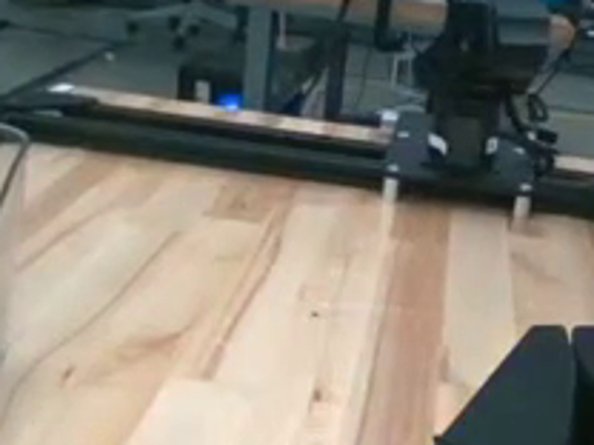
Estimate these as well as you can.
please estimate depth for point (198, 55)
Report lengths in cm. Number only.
367.1

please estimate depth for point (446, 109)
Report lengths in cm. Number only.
76.5

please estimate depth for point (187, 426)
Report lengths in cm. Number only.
43.6

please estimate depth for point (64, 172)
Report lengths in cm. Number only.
74.8

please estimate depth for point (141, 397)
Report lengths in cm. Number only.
45.8

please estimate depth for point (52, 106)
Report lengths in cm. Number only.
86.5

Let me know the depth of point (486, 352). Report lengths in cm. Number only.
51.7

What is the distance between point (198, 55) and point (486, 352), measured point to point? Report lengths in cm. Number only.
326.6

